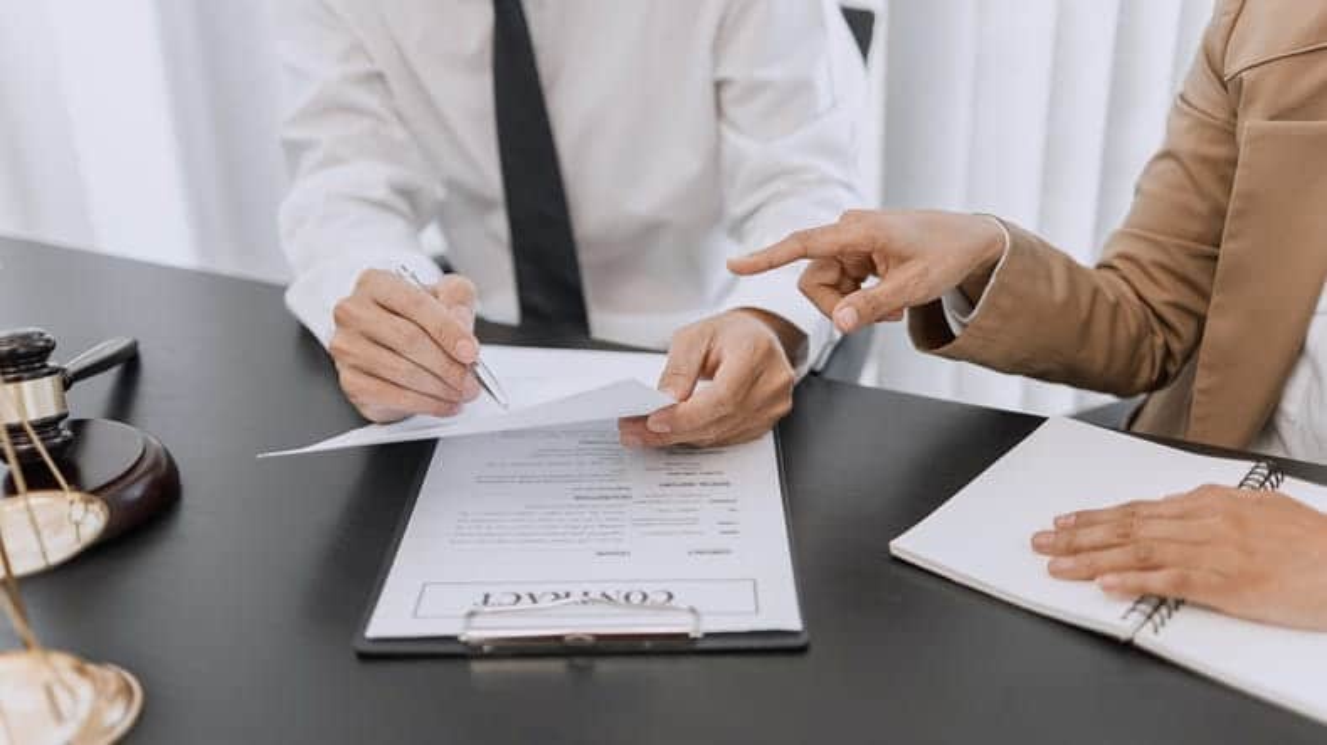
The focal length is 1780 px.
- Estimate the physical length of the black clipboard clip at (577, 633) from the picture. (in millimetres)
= 116
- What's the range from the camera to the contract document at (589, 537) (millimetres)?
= 951
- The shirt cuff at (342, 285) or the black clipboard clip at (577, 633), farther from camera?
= shirt cuff
